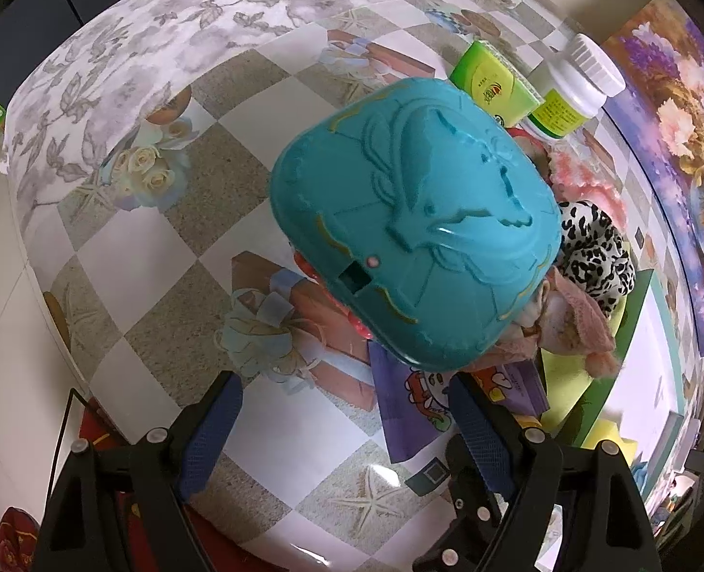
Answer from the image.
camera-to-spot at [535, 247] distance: 8 centimetres
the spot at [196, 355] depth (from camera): 13 centimetres
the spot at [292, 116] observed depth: 16 centimetres
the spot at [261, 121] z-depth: 16 centimetres
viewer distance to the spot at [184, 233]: 14 centimetres
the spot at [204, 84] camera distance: 15 centimetres
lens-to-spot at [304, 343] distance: 14 centimetres
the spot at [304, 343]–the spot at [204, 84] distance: 19 centimetres
